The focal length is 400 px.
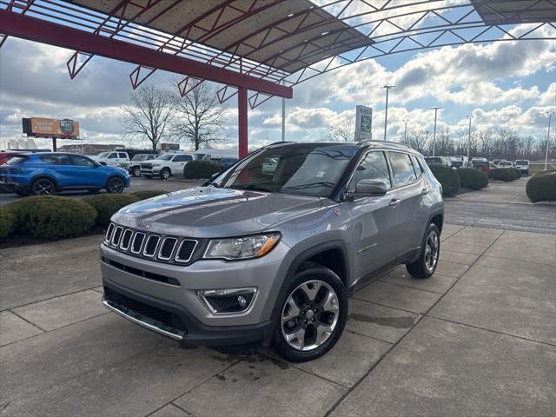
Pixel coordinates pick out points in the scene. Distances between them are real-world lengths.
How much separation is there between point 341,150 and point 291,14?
14627 millimetres

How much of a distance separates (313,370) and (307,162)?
6.46 ft

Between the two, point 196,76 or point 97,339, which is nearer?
point 97,339

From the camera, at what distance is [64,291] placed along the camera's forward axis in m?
4.76

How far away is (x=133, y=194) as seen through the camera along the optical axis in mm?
8797

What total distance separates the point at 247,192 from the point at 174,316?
1.45 metres

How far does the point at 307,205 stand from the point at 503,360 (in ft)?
6.72

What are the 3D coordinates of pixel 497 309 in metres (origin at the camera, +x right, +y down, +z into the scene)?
(2.41, 1.11, 4.37)

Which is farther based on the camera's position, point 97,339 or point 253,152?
point 253,152

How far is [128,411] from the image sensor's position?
2562 mm

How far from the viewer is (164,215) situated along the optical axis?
3049 mm

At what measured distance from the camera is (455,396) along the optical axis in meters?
2.76

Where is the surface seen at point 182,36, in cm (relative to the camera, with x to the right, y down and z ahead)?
(-401, -723, 1678)

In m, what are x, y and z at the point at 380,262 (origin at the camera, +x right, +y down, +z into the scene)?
(1.05, 0.55, 4.05)

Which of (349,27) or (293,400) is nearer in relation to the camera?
(293,400)

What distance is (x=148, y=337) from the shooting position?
3574 millimetres

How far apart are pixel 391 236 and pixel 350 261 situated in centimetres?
90

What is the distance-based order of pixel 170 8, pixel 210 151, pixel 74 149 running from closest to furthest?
1. pixel 170 8
2. pixel 210 151
3. pixel 74 149

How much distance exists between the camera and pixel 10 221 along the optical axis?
6551 millimetres

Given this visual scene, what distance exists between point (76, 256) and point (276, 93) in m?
19.6

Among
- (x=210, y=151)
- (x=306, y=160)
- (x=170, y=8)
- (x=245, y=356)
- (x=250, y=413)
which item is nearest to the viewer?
(x=250, y=413)

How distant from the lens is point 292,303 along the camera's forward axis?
9.84 ft

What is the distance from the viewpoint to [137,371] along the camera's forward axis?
9.94ft
